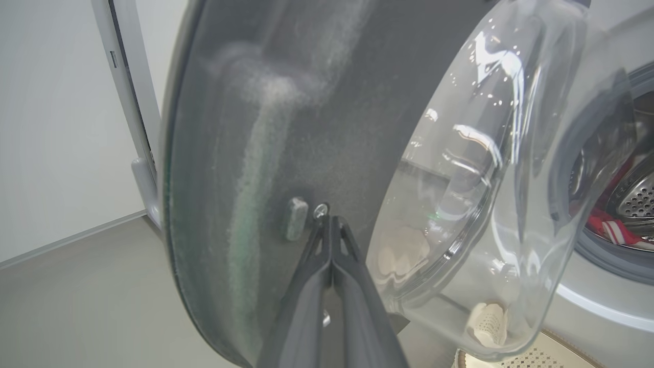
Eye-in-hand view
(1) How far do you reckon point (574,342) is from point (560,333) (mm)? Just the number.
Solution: 25
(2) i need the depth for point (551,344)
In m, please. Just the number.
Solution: 0.454
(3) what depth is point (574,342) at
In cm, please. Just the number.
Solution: 42.9
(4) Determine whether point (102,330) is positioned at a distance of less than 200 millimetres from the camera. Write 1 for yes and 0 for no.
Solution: 0
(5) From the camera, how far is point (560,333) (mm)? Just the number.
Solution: 440
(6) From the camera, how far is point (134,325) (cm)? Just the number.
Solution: 41.5
